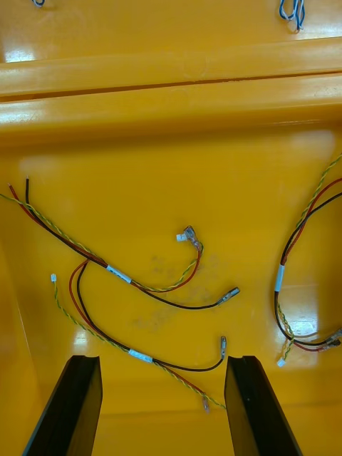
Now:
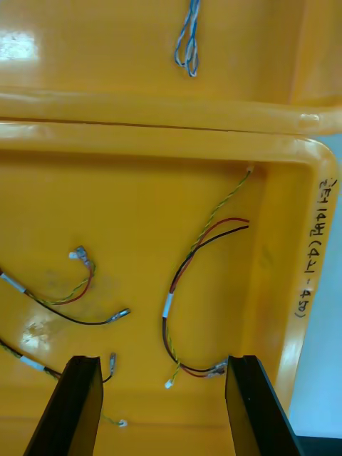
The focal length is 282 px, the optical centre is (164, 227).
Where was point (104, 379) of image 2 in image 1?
[213, 365]
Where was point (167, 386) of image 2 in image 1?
[279, 365]
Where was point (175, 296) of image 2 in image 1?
[286, 267]
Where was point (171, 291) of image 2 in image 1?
[282, 263]
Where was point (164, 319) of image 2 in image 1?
[276, 294]
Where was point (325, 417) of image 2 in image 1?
out of view
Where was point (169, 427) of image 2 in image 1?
[283, 408]
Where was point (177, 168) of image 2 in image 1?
[284, 131]
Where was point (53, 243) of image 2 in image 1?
[158, 227]
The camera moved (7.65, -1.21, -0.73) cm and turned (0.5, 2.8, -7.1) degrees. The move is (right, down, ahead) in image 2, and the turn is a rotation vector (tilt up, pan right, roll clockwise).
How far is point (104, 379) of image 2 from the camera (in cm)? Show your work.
In image 1: (213, 365)
Lens distortion: small
Corrected for the turn = (213, 365) rotated by (-0.5, -2.8, 7.1) degrees = (182, 371)
Disparity in x = 182 - 104 = 78 px
Pixels from centre = 182 - 164 = 18 px
Depth = (focal length × move right - pixels from centre × move ahead) / disparity = (282 × 7.65 - 18 × (-0.73)) / 78 = (2157.3 - (-13.14)) / 78 = 2170.44 / 78 = 27.8 cm
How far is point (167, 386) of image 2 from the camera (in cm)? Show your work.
In image 1: (279, 365)
Lens distortion: small
Corrected for the turn = (279, 365) rotated by (-0.5, -2.8, 7.1) degrees = (246, 378)
Disparity in x = 246 - 167 = 79 px
Pixels from centre = 246 - 164 = 82 px
Depth = (focal length × move right - pixels from centre × move ahead) / disparity = (282 × 7.65 - 82 × (-0.73)) / 79 = (2157.3 - (-59.86)) / 79 = 2217.16 / 79 = 28.1 cm
